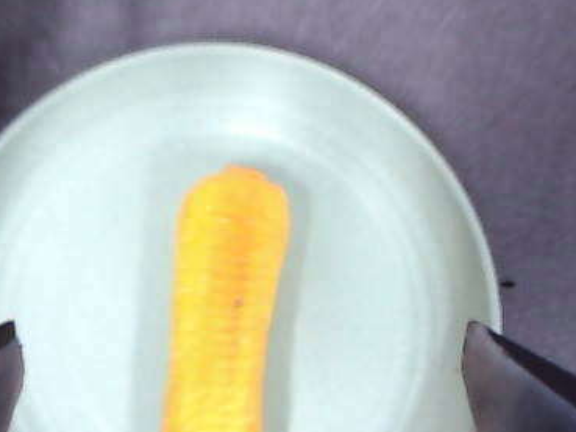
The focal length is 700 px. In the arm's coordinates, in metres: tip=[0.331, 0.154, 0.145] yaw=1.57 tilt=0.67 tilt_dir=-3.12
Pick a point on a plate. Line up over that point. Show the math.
Plate: pixel (60, 269)
Spot straight below the gripper: (245, 371)
Error right in the image ≈ -0.071 m
Error up in the image ≈ 0.040 m
Image right, in the arm's axes = (cos(yaw), sin(yaw)) = (cos(1.57), sin(1.57)) = (0.001, 1.000)
Image up, in the arm's axes = (-sin(yaw), cos(yaw)) = (-1.000, 0.001)
Move = error right × image right + error up × image up = -0.071 × (0.001, 1.000) + 0.040 × (-1.000, 0.001) = (-0.040, -0.071) m
Goal = tip + move = (0.331, 0.154) + (-0.040, -0.071) = (0.291, 0.083) m
Distance to move = √((-0.040)² + (-0.071)²) = 0.081 m
Already lined up (within 0.02 m)? 0.081 ≥ 0.02, so no
